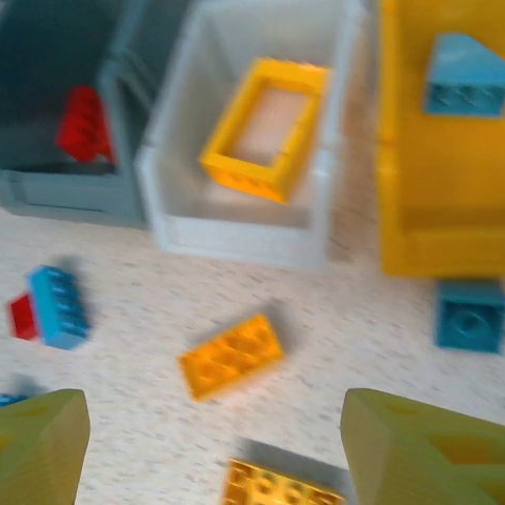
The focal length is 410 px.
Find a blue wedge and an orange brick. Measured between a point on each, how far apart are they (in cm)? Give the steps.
Blue wedge: pixel (468, 74), depth ~ 24.8 cm
Orange brick: pixel (229, 359), depth ~ 25.7 cm
Offset in the image plane ~ 22.7 cm
Depth offset = 25.7 - 24.8 = 0.9 cm
Straight-line distance = sqrt(offset in the image plane**2 + depth offset**2) = sqrt(22.7**2 + 0.9**2) = 22.7 cm
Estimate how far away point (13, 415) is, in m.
0.08
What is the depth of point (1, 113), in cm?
33.4
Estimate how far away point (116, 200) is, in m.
0.29
